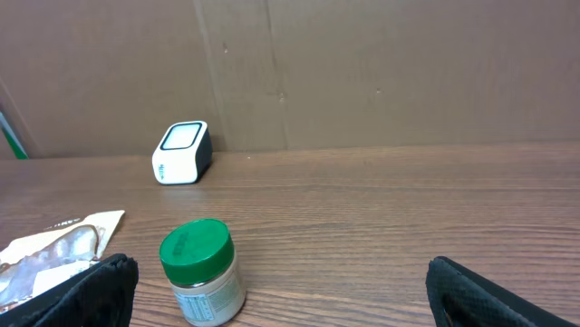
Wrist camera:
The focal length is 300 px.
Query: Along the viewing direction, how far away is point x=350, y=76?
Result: approximately 22.2 in
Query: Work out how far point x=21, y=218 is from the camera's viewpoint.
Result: approximately 21.0 in
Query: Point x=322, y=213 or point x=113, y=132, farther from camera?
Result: point x=113, y=132
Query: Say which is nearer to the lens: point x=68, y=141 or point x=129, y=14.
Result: point x=129, y=14
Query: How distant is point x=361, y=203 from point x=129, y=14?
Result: approximately 23.7 in
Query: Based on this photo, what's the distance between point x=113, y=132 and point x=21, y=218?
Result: approximately 11.8 in
